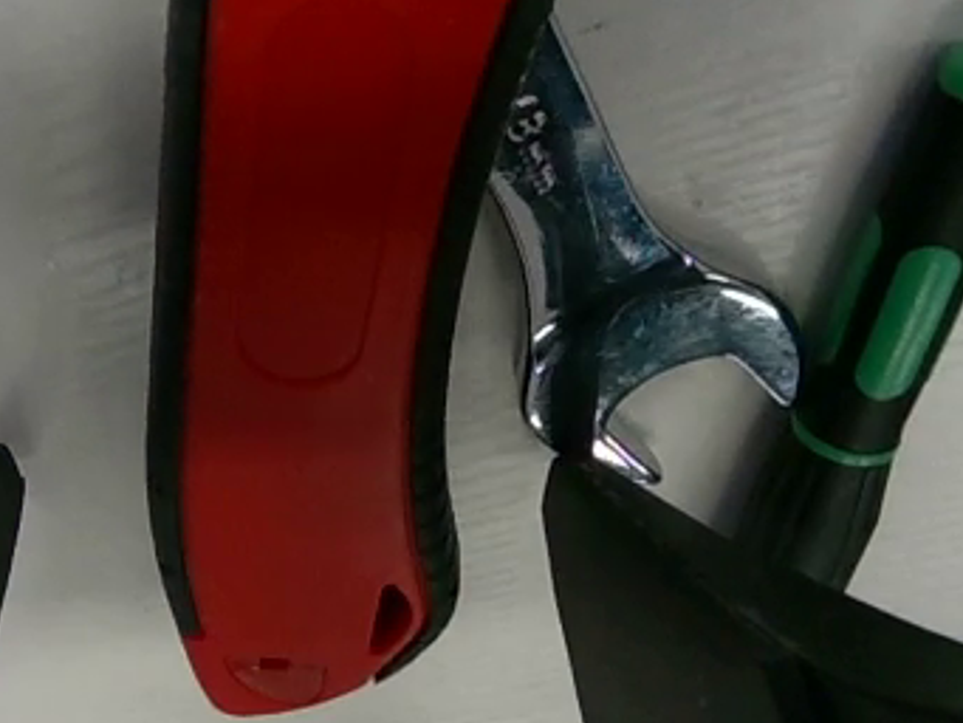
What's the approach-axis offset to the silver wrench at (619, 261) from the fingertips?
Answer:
about 0.7 cm
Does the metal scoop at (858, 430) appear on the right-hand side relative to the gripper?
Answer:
not in this picture
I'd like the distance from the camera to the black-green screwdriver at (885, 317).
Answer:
about 12.5 cm
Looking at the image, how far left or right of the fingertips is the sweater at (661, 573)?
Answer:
sweater not found
